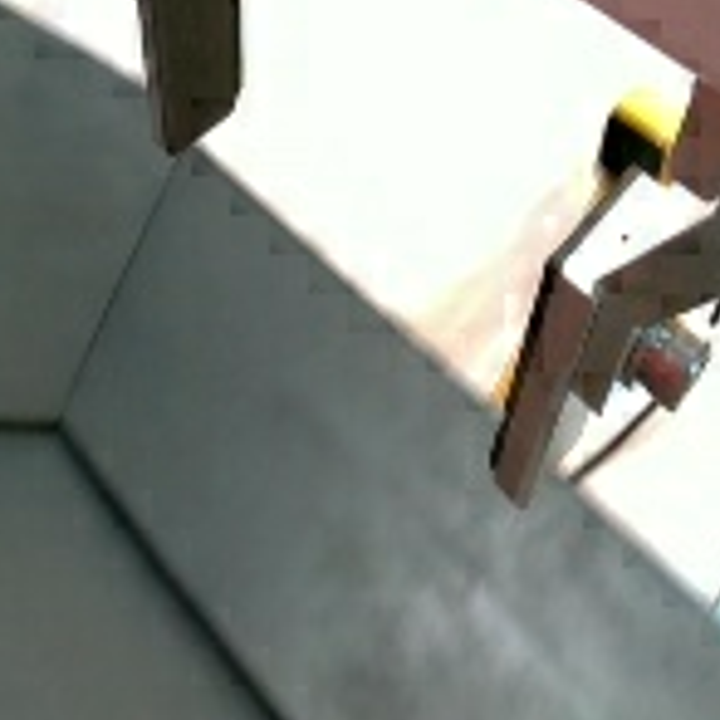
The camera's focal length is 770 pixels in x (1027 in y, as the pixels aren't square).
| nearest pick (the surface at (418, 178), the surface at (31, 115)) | surface at (31, 115) |
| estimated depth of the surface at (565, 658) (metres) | 0.41 |
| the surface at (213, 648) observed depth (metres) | 0.42 |
